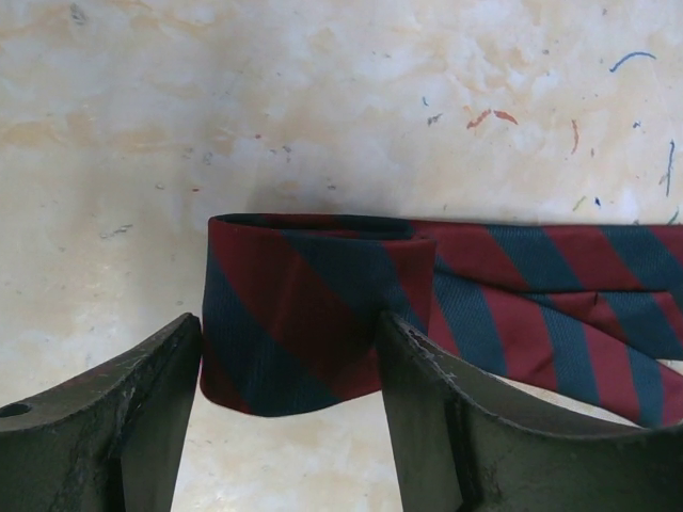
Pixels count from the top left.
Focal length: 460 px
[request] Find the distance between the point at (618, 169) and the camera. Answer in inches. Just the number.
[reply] 8.4
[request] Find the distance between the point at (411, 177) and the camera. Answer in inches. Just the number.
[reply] 7.2
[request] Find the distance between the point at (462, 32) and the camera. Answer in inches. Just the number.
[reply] 6.9
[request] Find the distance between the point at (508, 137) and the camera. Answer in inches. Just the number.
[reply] 7.5
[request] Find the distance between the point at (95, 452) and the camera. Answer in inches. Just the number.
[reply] 2.7
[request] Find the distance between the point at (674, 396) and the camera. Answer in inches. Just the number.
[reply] 9.5
